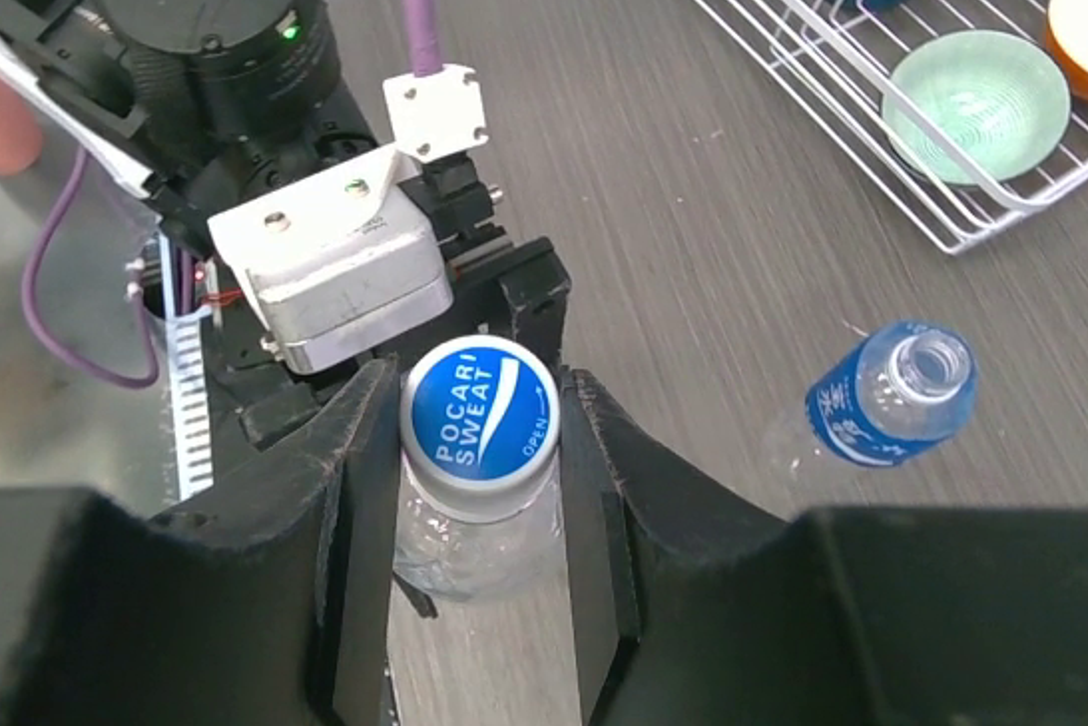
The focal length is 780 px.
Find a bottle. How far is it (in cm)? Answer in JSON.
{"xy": [481, 521], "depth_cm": 13.2}
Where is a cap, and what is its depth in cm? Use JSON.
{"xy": [481, 411], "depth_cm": 12.9}
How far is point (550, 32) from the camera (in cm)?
67.7
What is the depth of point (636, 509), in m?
0.078
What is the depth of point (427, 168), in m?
0.185
